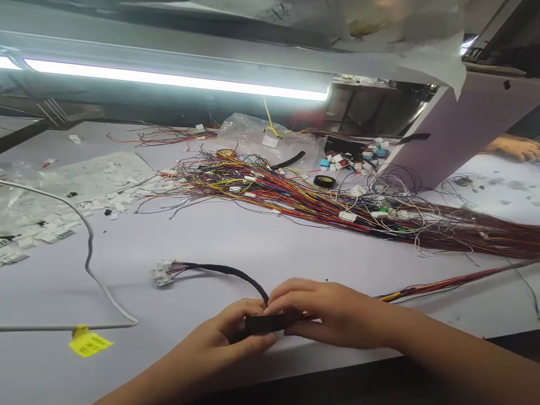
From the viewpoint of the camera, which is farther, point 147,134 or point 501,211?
point 147,134

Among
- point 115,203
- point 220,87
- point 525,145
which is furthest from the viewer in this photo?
point 525,145

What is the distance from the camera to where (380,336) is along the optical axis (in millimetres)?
165

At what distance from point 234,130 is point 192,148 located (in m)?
0.16

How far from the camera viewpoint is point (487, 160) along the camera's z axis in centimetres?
73.3

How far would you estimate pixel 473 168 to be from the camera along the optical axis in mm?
676

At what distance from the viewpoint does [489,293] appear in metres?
0.30

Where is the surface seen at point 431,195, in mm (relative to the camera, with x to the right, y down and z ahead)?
(500, -30, 524)

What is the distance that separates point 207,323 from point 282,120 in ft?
6.29

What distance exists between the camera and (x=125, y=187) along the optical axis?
500mm

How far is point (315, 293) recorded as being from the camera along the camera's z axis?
201 millimetres

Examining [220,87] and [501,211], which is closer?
[220,87]

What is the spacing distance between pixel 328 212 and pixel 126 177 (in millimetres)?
509

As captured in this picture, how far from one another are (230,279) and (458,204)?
672mm

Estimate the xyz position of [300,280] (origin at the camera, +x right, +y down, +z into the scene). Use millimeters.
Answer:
(37, 122, 221)

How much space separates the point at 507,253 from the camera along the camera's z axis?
0.36 m

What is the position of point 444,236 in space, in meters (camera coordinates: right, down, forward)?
(0.408, 0.104, 0.390)

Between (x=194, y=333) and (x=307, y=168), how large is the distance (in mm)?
553

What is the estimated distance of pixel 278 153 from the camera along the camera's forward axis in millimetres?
627

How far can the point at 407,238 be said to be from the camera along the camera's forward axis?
1.265 feet

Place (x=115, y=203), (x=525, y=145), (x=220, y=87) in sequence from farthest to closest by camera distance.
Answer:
(x=525, y=145), (x=115, y=203), (x=220, y=87)

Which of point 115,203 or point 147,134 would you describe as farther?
point 147,134

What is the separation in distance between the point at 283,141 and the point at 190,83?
45.0 cm
